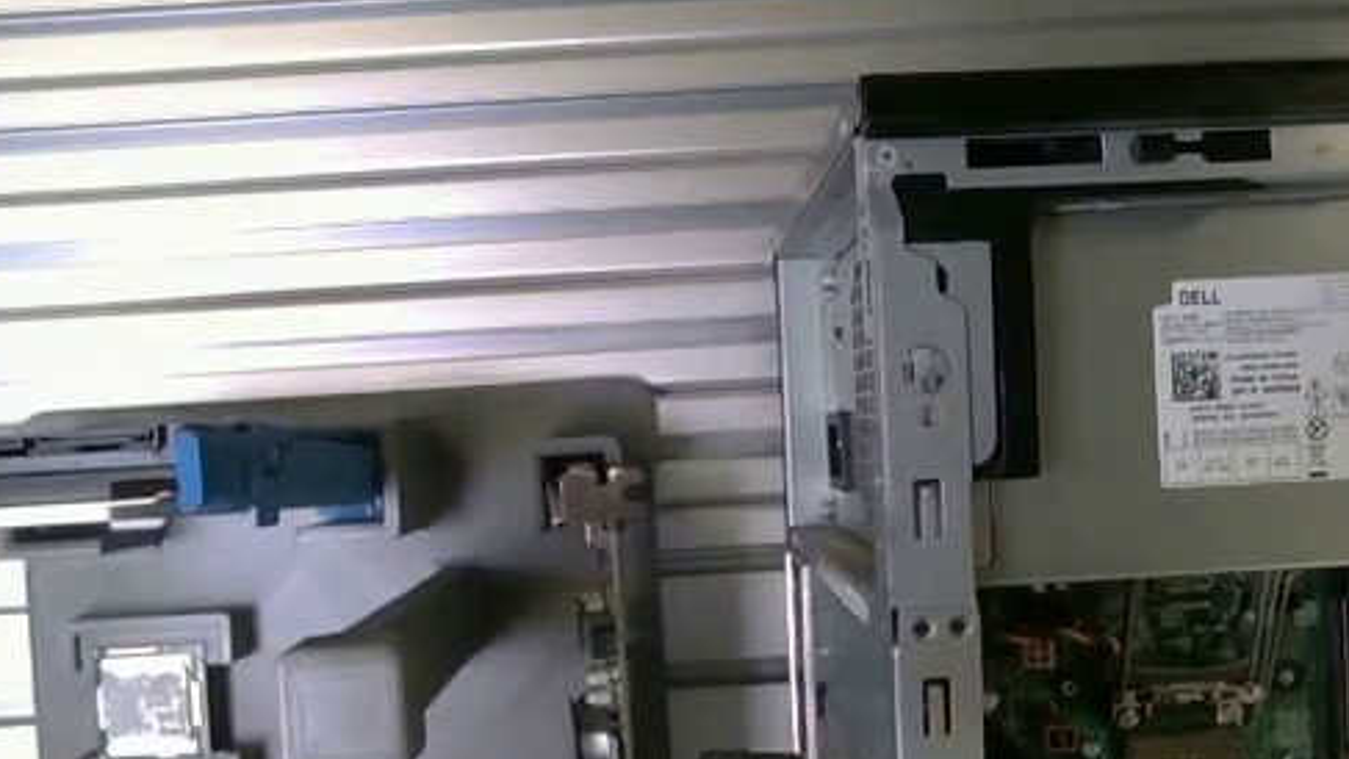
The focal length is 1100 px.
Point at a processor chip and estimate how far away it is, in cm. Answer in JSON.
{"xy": [148, 688], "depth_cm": 36.2}
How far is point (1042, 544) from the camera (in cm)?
22.4
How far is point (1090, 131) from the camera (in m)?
0.21
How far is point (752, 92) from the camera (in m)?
0.38
